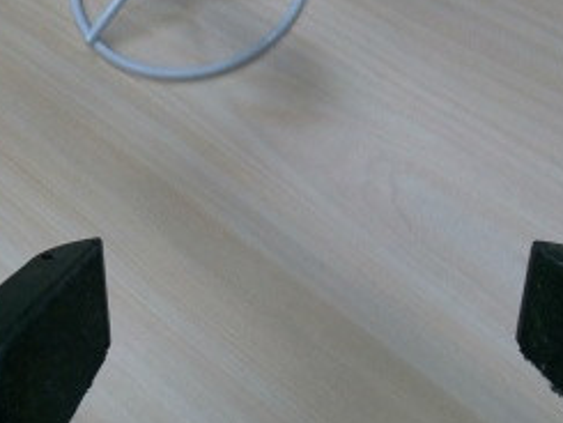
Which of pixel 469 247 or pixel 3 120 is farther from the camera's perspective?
pixel 3 120

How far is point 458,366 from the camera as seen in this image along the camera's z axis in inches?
8.36

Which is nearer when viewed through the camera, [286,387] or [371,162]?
[286,387]

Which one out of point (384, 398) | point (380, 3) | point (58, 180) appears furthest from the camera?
point (380, 3)

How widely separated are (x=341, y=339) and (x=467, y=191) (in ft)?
0.298

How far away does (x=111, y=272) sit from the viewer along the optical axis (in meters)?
0.234

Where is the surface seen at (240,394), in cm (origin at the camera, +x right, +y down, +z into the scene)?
(-1.8, 8.0, 21.4)

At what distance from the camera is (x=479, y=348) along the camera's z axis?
21.4cm

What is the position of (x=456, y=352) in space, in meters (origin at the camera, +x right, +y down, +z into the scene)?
(0.075, 0.061, 0.214)

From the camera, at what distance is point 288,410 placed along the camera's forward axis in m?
0.210

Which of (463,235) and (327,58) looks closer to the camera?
(463,235)

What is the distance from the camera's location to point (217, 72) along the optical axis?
263 millimetres

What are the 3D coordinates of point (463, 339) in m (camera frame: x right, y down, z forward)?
(0.079, 0.055, 0.216)

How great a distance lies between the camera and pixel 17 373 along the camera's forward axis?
63 mm

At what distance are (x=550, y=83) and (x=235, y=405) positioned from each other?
0.216 meters

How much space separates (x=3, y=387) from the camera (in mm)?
60

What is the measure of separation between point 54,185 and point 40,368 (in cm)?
20.2

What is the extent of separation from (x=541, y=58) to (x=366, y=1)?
0.094m

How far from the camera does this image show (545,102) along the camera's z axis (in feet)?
0.816

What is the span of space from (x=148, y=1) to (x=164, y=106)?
6.9cm

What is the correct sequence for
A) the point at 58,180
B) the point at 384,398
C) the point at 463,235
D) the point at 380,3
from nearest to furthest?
the point at 384,398
the point at 463,235
the point at 58,180
the point at 380,3

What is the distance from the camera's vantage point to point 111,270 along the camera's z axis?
0.770ft
